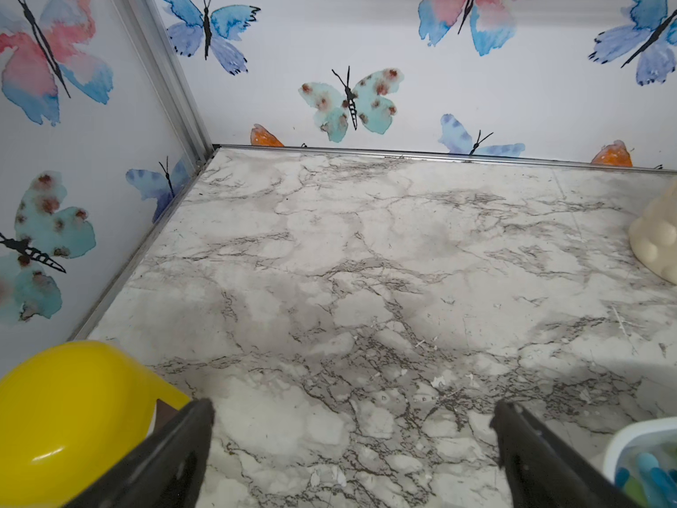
the yellow jar at (55, 413) lateral offset from jaws ... 14.3 cm to the left
the yellow jar at (55, 413) offset from the jaw tips along pointing direction ... 3.2 cm
